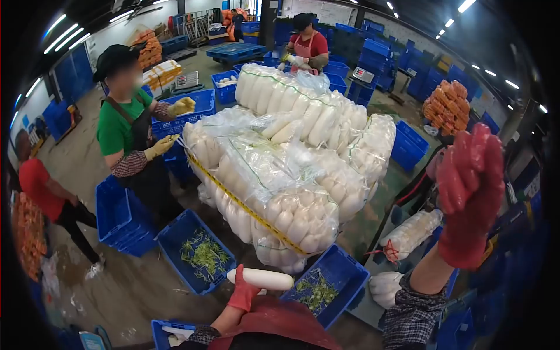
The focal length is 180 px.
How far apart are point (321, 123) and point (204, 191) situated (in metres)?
0.94

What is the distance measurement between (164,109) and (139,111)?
17.7cm

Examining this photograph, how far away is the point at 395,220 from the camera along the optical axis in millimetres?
1566

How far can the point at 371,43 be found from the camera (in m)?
1.88

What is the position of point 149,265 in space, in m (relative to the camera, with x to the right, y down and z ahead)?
(-1.216, 0.808, 1.167)

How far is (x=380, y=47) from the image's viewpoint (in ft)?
6.13

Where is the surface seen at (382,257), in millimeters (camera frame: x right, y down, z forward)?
(924, 728, 1328)

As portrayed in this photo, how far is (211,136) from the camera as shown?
0.86 m

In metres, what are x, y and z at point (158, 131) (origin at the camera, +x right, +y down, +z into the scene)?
(-1.092, -0.412, 1.289)

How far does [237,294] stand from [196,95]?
1799mm

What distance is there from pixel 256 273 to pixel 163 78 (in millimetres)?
3738

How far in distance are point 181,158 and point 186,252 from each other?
2.773ft

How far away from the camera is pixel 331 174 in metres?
0.81

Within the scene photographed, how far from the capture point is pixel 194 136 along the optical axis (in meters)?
0.88

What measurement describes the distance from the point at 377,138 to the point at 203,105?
4.819 feet

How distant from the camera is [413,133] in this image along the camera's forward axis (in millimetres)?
2280

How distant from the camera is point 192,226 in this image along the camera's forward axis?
1511 millimetres

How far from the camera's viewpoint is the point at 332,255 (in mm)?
1345
